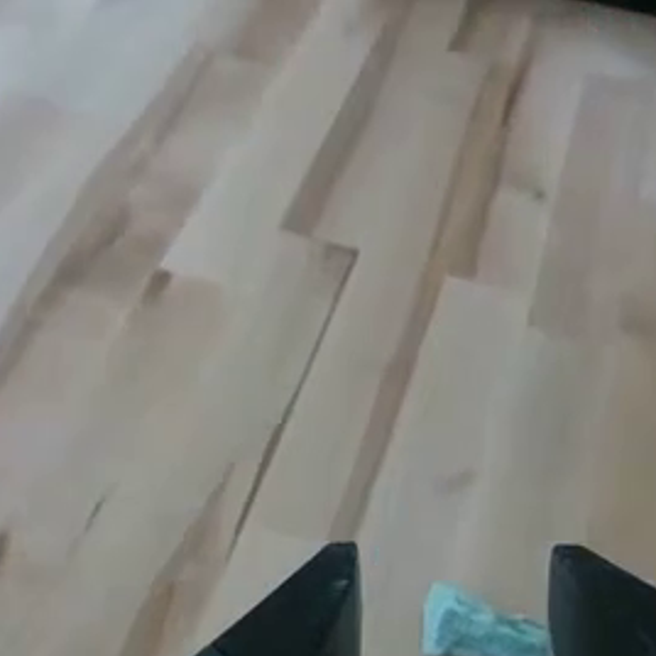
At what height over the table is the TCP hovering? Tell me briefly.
I'd estimate 18.1 centimetres.
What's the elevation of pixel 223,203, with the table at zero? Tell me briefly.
It's 0.0 centimetres up.
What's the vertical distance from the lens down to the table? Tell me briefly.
It's 28.3 centimetres up.
